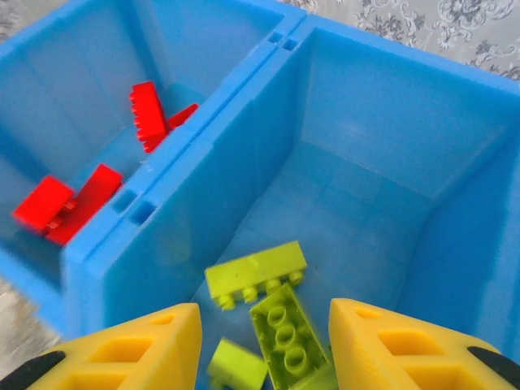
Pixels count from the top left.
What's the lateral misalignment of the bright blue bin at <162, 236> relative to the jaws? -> left: 0.048 metres
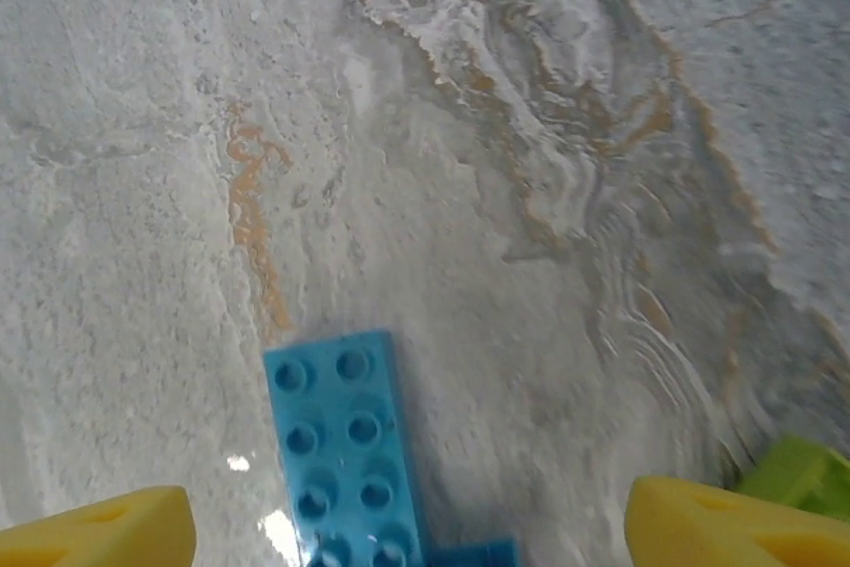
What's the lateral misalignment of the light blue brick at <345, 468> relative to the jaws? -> left: 0.015 metres
